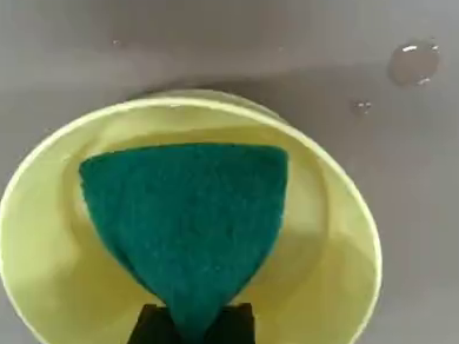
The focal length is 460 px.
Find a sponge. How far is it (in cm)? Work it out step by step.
Position in the image: (186, 210)
Endpoints: (183, 144), (183, 337)
Size in pixels = 337 - 144 = 193 px
Physical size ≈ 5.5 cm
Distance = focal length × physical size / size in pixels = 460 × 5.5 / 193 = 13.1 cm
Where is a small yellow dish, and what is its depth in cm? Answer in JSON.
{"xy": [46, 262], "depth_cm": 15.8}
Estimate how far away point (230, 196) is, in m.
0.132
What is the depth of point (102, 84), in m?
0.163
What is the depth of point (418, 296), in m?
0.199
